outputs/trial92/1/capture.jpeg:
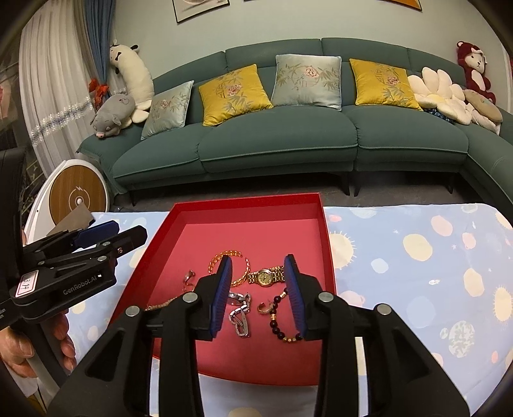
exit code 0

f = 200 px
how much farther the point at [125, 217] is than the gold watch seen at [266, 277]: 7.6 inches
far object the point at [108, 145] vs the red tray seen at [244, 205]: The point at [108, 145]
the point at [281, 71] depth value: 39.2 inches
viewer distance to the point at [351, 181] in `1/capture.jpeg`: 36.8 inches
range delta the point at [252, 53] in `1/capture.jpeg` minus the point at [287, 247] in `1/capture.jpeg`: 32.2 inches
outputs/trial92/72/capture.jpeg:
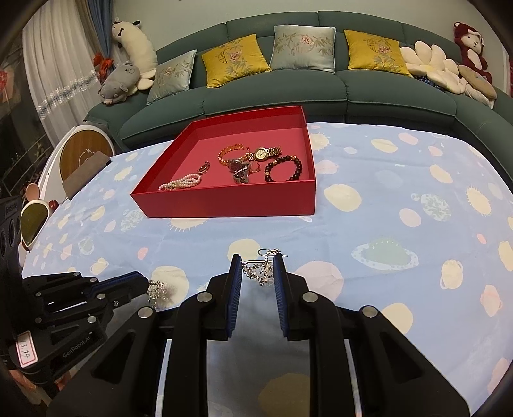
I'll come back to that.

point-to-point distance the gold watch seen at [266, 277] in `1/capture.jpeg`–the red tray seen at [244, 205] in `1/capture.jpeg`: 4.7 inches
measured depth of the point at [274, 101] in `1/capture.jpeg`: 41.8 inches
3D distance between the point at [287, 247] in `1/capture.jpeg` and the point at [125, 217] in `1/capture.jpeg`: 15.8 inches
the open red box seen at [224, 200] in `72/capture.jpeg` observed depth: 8.5 inches
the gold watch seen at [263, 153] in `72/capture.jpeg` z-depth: 12.1 inches
